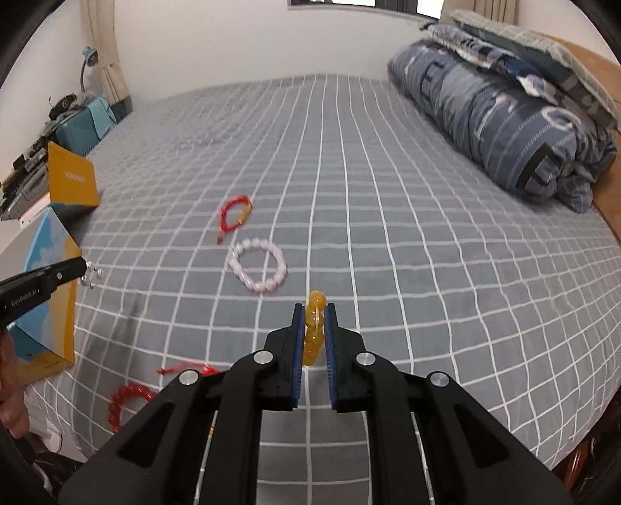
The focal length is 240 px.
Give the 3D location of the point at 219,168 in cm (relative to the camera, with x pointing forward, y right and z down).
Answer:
(44.7, -20.3, -17.7)

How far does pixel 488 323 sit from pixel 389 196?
0.238 m

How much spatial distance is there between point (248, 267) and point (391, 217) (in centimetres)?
20.3

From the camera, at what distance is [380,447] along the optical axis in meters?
0.043

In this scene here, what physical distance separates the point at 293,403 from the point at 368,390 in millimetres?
25

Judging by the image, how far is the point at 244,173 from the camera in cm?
42.4

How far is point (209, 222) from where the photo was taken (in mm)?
325

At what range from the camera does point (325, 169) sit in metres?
0.426

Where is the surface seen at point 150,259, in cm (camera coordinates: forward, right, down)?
(27.3, -23.2, 0.9)

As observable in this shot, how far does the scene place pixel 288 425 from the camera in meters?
0.160

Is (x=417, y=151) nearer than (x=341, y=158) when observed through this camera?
No

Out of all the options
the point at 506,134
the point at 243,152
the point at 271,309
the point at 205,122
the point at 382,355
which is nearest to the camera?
the point at 382,355

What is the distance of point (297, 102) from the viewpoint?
0.732m

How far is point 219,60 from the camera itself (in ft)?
2.590

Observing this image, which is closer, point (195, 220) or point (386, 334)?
point (386, 334)

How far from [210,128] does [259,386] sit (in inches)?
31.09

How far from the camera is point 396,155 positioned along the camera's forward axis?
480mm
